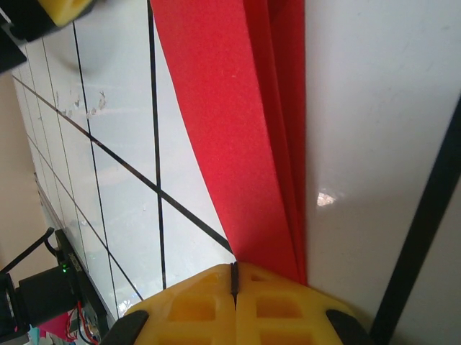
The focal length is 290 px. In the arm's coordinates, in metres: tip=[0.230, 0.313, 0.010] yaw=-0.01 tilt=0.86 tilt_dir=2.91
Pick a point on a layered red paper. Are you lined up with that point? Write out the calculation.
Layered red paper: pixel (234, 52)
Where the gripper would land if it went straight down: (246, 274)
Gap right in the picture ≈ 0.009 m, after correcting for the viewing angle (in raw pixels, the point is left of the landing spot)
Gap up in the picture ≈ 0.068 m
Picture right, in the arm's axes = (cos(yaw), sin(yaw)) = (cos(-0.01), sin(-0.01)) = (1.000, -0.010)
Picture up, in the arm's axes = (-sin(yaw), cos(yaw)) = (0.010, 1.000)
Move = gap right × picture right + gap up × picture up = 0.009 × (1.000, -0.010) + 0.068 × (0.010, 1.000) = (0.010, 0.068) m
Target = tip + move = (0.230, 0.313) + (0.010, 0.068) = (0.240, 0.381) m
Length of the move = √(0.010² + 0.068²) = 0.069 m
Lined up (within 0.02 m)? 0.069 ≥ 0.02, so no
